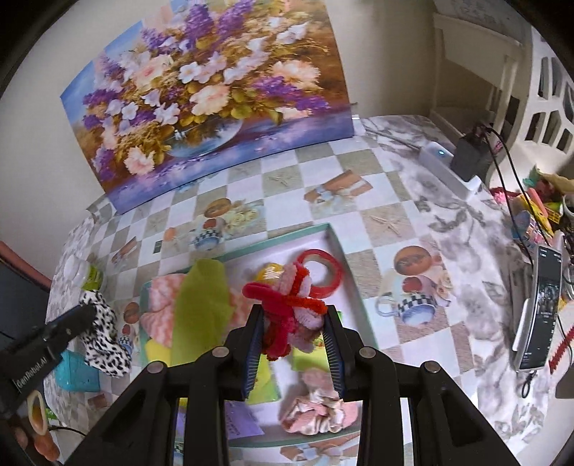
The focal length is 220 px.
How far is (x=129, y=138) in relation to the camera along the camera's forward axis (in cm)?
31.9

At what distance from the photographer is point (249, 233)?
31.6cm

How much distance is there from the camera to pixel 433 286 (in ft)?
0.733

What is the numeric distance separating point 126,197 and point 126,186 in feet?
0.105

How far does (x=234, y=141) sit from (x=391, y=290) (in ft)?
1.184

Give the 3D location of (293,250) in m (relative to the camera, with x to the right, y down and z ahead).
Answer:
(0.003, -0.002, 0.283)

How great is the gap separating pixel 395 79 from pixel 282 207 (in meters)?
0.406

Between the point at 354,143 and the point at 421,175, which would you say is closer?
the point at 421,175

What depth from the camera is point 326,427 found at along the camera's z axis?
0.160 m

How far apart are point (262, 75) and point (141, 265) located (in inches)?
15.77

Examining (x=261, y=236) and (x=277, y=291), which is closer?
(x=277, y=291)

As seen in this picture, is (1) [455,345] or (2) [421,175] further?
(2) [421,175]

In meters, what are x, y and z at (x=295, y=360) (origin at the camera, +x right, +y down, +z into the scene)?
(0.005, 0.107, 0.200)

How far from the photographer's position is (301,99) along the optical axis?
32.0 cm

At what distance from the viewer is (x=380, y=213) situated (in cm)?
28.5

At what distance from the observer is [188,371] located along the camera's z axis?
2.60 inches

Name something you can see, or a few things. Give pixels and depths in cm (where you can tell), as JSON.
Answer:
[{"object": "red ring", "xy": [325, 272]}, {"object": "pink zigzag cloth", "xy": [161, 298]}, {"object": "peach satin scrunchie", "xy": [319, 409], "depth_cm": 17.1}, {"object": "phone", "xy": [538, 312]}, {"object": "light green cloth", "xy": [203, 298], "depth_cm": 21.0}]

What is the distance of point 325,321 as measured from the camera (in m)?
0.104
